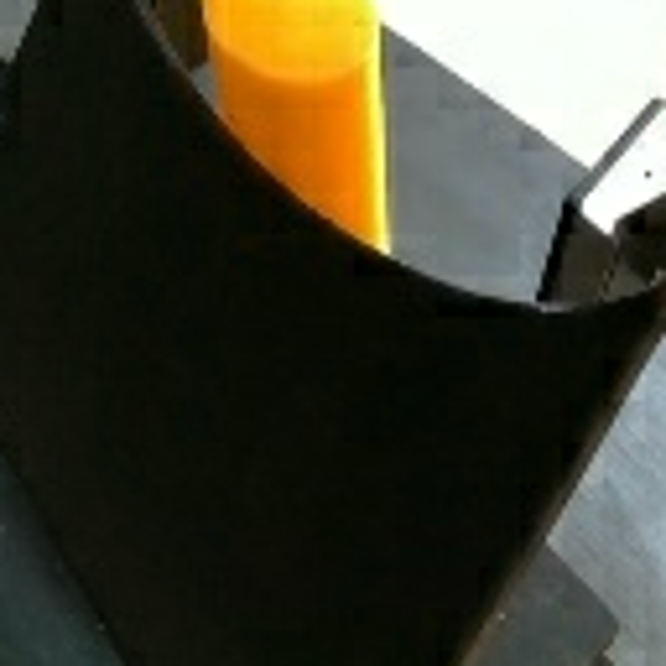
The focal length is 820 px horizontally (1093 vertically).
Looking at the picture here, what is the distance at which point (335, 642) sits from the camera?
4.13 inches

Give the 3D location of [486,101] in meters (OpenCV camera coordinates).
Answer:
(0.093, -0.106, 0.504)

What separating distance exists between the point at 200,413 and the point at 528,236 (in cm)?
33.9

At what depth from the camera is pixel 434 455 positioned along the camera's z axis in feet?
0.33

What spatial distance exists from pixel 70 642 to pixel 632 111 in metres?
0.52

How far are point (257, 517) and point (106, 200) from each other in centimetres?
5.1

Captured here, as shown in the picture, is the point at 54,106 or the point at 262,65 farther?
the point at 54,106

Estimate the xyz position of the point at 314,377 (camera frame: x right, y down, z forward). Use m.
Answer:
(-0.003, 0.005, 0.111)

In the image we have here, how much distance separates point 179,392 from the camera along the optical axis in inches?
4.83

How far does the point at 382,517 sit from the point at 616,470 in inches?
10.63

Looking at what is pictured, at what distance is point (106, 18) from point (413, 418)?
81 mm

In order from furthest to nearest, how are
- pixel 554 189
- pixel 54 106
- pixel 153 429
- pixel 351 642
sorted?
pixel 554 189
pixel 54 106
pixel 153 429
pixel 351 642

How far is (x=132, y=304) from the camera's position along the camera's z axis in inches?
5.11

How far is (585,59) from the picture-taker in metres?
0.57

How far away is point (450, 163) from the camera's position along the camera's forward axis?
0.47m

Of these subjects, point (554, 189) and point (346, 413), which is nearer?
point (346, 413)

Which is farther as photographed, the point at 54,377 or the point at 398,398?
the point at 54,377

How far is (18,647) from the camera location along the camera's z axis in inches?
4.19

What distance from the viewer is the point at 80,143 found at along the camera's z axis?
14.2cm

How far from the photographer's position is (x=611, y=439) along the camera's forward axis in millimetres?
357

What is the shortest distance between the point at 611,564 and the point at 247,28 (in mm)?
253

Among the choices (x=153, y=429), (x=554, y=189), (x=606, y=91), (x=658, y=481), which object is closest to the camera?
(x=153, y=429)

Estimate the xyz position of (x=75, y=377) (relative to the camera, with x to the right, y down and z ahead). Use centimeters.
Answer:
(-4.3, 0.6, 13.4)
